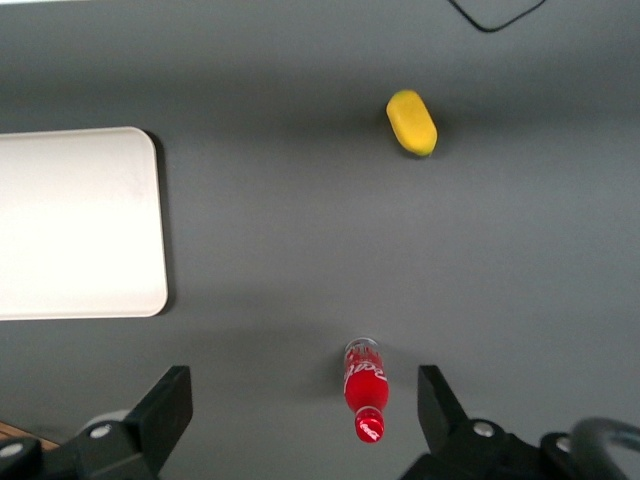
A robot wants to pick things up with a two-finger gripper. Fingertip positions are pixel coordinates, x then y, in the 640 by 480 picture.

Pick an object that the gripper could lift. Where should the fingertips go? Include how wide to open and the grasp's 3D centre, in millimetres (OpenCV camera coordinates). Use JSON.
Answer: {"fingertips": [[396, 154], [424, 98]], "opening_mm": 79, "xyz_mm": [111, -148, 500]}

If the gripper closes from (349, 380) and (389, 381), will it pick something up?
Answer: No

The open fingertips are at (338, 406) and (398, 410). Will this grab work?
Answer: Yes

